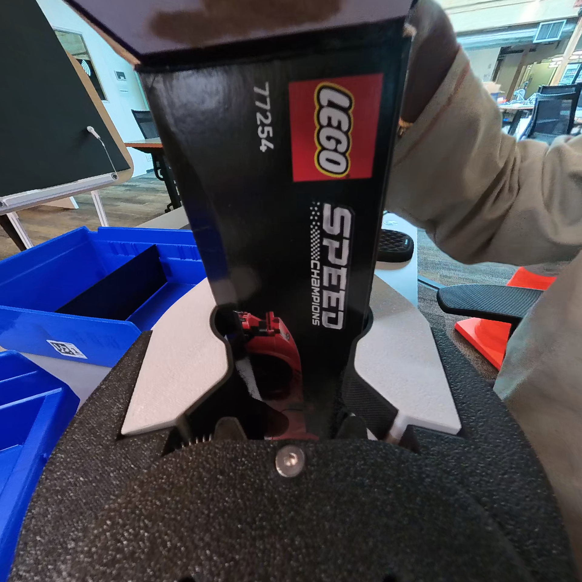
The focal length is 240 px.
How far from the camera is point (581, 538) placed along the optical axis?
0.635ft

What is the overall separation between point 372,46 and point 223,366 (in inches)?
3.21

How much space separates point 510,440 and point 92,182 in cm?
63.3

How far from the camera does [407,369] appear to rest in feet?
0.239

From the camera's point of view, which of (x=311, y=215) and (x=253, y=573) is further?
(x=311, y=215)

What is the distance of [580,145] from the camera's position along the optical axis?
0.242 m

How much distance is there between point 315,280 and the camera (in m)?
0.075

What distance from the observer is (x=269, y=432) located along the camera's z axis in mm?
122

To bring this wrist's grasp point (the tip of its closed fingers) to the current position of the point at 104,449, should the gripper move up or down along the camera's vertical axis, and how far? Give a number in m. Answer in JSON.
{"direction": "down", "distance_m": 0.045}

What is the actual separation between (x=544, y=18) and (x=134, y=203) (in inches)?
292.19

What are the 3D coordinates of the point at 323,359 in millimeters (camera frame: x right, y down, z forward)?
(12, 26, 93)

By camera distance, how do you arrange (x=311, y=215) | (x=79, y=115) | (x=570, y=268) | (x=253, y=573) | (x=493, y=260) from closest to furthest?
(x=253, y=573), (x=311, y=215), (x=570, y=268), (x=493, y=260), (x=79, y=115)

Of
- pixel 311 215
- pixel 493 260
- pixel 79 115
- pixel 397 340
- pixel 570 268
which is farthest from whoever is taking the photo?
pixel 79 115

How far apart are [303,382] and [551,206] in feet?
1.073

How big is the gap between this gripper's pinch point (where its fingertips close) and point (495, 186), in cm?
26.1

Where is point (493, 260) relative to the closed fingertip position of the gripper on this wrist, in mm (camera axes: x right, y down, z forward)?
(259, -30, 168)

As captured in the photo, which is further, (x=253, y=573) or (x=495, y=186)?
(x=495, y=186)

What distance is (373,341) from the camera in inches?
3.26

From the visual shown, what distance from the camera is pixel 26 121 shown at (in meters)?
0.398

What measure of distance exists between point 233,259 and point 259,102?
39mm

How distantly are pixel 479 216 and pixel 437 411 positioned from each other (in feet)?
0.963

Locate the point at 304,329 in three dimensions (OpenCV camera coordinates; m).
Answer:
(0.005, 0.013, 0.086)

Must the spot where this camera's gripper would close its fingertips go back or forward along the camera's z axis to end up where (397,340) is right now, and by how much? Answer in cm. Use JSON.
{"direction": "back", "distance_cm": 6.1}

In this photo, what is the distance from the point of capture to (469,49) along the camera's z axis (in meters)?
4.744

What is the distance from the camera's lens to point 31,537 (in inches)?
1.72

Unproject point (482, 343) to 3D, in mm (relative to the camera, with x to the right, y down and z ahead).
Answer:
(883, 241, 1127)

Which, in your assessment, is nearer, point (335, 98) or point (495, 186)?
point (335, 98)
